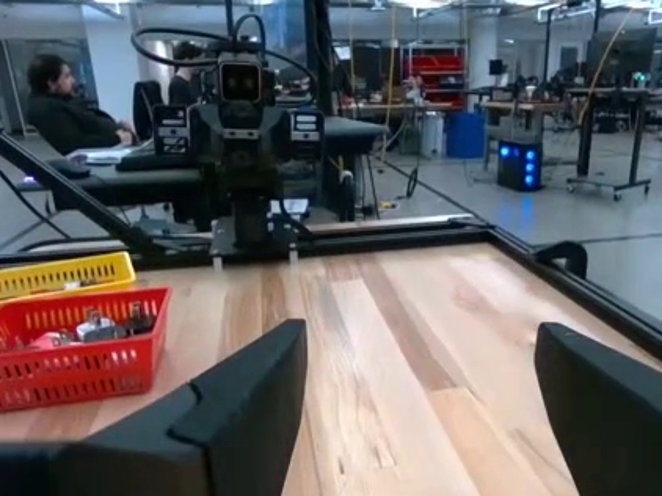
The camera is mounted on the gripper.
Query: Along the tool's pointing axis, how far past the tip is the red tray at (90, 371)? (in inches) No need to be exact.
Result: 10 in along the approach axis.
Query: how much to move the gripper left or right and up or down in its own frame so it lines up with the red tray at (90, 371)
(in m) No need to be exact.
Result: Go 0.24 m to the left and 0.18 m down.
